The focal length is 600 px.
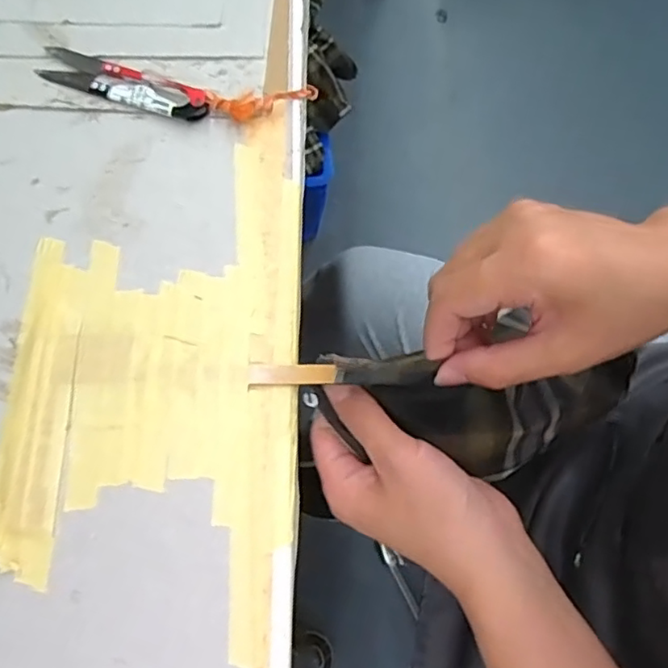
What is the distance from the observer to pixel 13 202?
0.321m

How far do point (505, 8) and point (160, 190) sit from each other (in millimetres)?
1437

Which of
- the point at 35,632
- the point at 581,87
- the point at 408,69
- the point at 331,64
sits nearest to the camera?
the point at 35,632

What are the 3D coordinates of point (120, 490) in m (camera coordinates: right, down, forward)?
(-0.096, 0.071, 0.272)

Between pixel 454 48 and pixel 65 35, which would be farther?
pixel 454 48

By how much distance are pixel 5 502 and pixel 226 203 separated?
178 mm

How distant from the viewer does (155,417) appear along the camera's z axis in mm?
282

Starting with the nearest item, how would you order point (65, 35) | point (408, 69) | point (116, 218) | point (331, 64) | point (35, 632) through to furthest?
point (35, 632) < point (116, 218) < point (65, 35) < point (331, 64) < point (408, 69)

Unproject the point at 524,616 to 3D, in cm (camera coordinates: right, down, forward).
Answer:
(8.2, 12.2, 26.0)

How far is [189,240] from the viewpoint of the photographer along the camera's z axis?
315 millimetres

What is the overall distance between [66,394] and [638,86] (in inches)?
62.55

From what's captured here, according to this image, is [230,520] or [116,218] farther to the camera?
[116,218]

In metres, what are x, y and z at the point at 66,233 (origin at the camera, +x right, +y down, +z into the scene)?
(-0.139, -0.052, 0.315)

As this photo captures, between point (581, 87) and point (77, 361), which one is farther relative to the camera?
point (581, 87)

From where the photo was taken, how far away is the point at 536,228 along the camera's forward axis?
24.4cm

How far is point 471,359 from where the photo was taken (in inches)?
10.77

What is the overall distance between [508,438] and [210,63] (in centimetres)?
27.4

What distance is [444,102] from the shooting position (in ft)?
4.532

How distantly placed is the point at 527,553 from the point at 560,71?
148.8 cm

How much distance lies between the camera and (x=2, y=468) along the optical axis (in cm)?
27.3

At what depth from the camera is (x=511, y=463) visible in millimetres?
332

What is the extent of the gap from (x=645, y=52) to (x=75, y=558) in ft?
5.555

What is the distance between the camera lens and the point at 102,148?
13.16 inches
